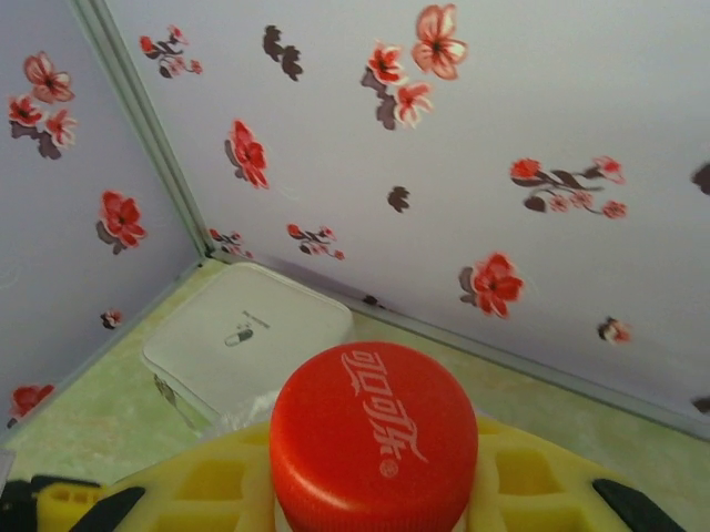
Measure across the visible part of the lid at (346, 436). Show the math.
True span ≈ 3.2 cm
Edges: (270, 436), (477, 436)
Span in the image = 477 - 270 = 207 px
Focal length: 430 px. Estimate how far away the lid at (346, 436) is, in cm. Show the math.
Distance from the camera = focal length * true span / span in the image = 430 * 3.2 / 207 = 6.6 cm
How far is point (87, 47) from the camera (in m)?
0.639
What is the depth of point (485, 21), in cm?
39.1
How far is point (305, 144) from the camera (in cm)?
60.3
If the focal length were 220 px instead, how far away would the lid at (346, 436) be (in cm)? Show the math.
Distance from the camera = focal length * true span / span in the image = 220 * 3.2 / 207 = 3.4 cm
